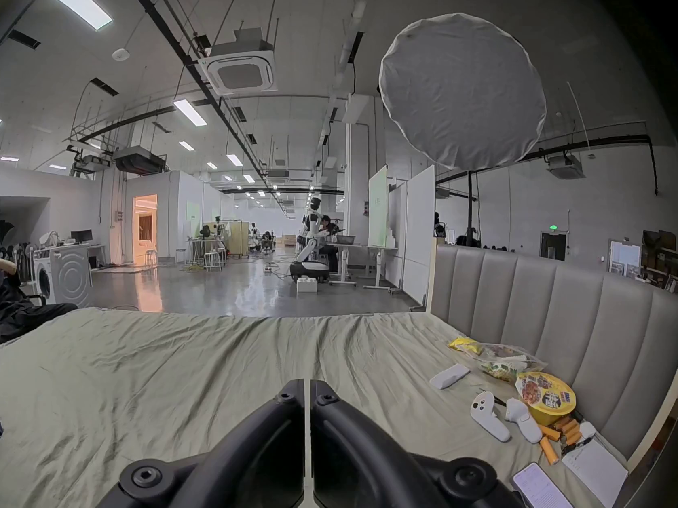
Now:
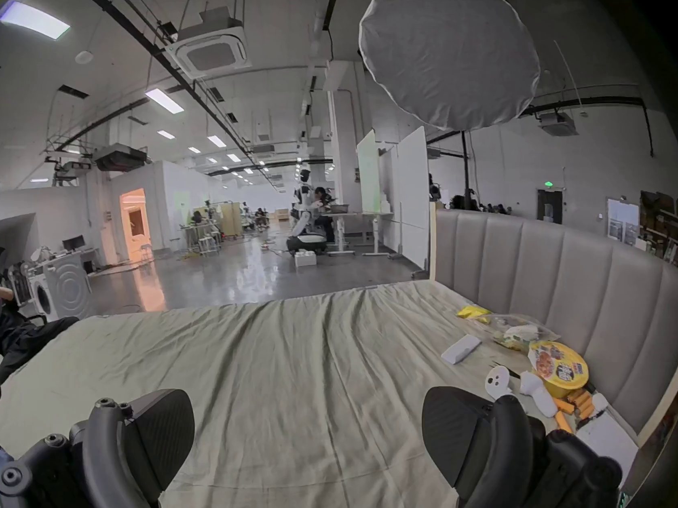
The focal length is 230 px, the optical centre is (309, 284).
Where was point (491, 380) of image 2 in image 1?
[476, 405]
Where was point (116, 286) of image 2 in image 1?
[116, 286]
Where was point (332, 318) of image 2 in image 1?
[326, 338]
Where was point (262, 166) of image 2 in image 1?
[275, 190]
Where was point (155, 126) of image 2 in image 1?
[177, 136]
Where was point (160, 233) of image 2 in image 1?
[167, 242]
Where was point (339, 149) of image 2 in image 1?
[351, 181]
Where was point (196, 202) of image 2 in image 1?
[207, 216]
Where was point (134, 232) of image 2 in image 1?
[142, 237]
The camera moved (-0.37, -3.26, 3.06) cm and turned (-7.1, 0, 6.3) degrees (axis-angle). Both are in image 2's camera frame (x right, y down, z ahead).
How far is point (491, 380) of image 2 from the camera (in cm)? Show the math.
In image 1: (476, 405)
Lens distortion: too large to triangulate
Depth by eye: about 37.2 cm
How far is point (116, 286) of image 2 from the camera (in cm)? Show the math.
In image 1: (116, 286)
Lens distortion: too large to triangulate
Depth by eye: about 353.0 cm
